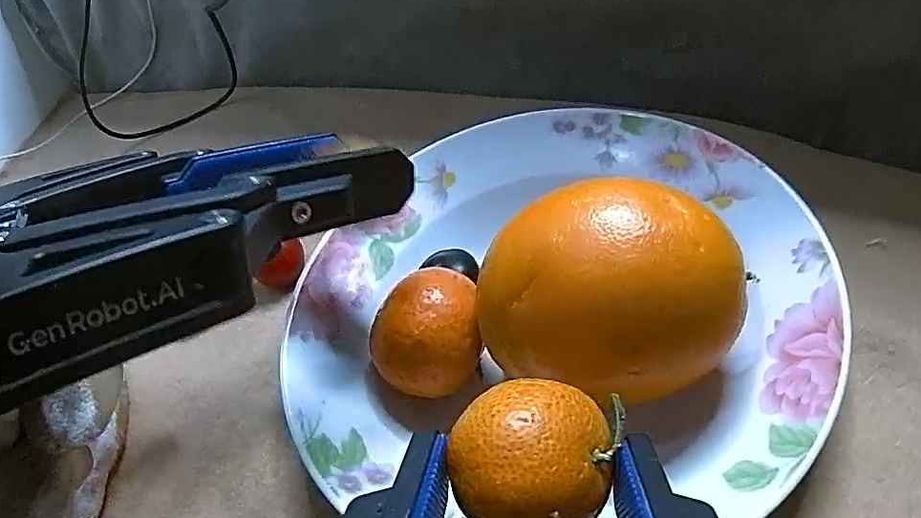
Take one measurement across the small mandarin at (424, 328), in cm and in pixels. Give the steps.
Physical size: about 3.9 cm
Edges: (420, 269), (429, 399)
Apparent size = sqrt((429 - 420)^2 + (399 - 269)^2) = 130 px
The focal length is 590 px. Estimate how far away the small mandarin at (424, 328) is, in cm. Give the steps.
Depth = focal length * physical size / apparent size = 590 * 3.9 / 130 = 17.7 cm
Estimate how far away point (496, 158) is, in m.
0.227
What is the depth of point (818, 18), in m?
0.193
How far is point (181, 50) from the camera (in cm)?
34.2
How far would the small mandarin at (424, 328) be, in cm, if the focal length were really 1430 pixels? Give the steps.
Depth = focal length * physical size / apparent size = 1430 * 3.9 / 130 = 42.9 cm
